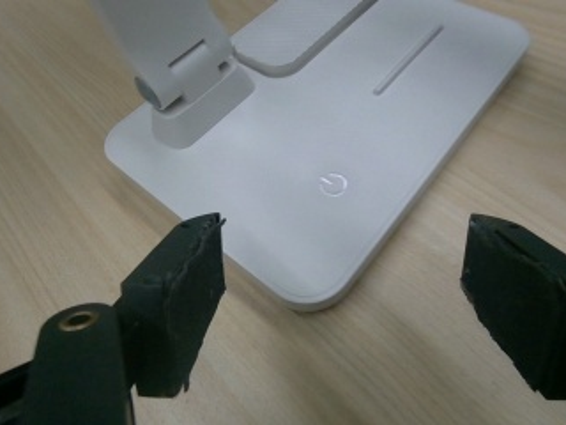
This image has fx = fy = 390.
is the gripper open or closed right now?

it's open

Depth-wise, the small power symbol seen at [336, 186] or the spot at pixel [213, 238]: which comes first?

The spot at pixel [213, 238] sits closer.

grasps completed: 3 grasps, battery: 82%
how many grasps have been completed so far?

3 grasps have been completed so far.

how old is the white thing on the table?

can't tell from the photo

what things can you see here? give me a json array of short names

["white desk lamp base", "power symbol", "wooden table", "gripper fingers"]

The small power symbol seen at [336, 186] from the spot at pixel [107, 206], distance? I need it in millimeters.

Roughly 100 millimeters.

